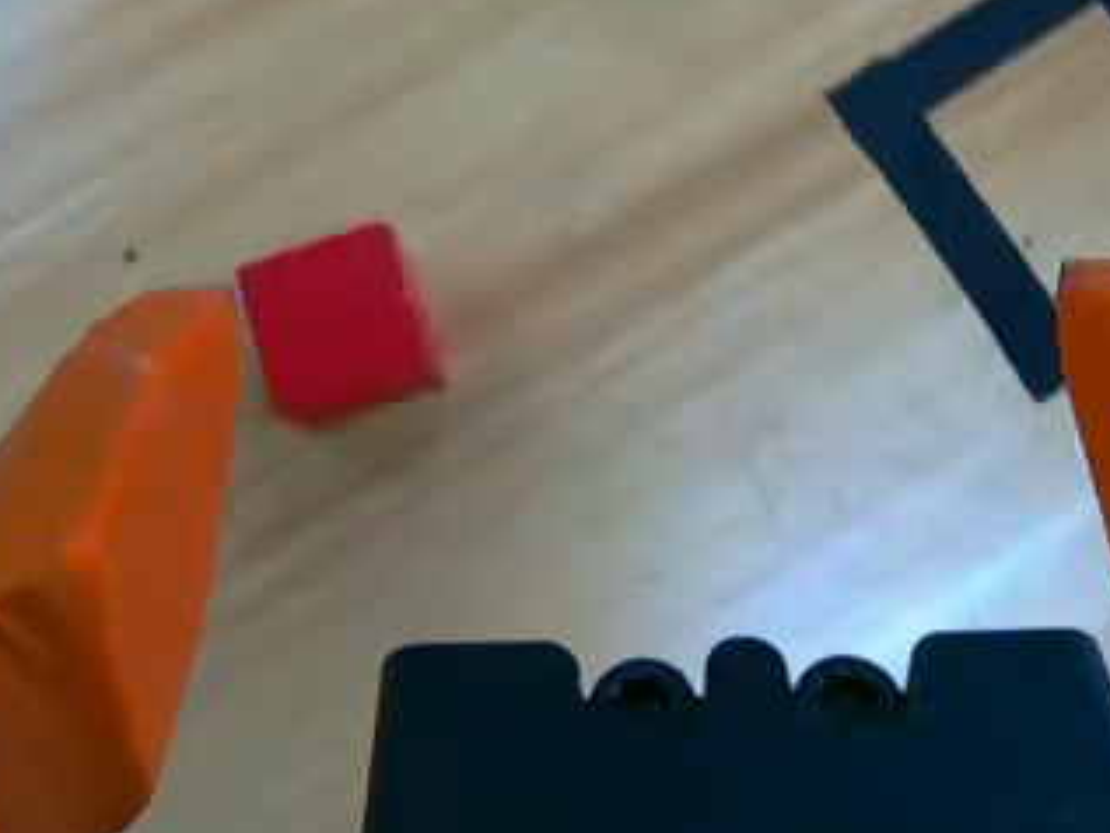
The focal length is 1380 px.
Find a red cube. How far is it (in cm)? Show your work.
Pixel: (334, 306)
Edge pixels: (312, 241), (366, 408)
Span in the image = sqrt((366 - 312)**2 + (408 - 241)**2) = 176 px
True span ~ 4.3 cm
Distance from the camera = focal length * true span / span in the image = 1380 * 4.3 / 176 = 33.7 cm
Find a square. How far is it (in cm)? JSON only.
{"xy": [887, 103], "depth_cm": 38.8}
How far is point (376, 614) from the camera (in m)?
0.36
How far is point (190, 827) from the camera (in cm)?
35.4
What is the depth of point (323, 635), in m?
0.36
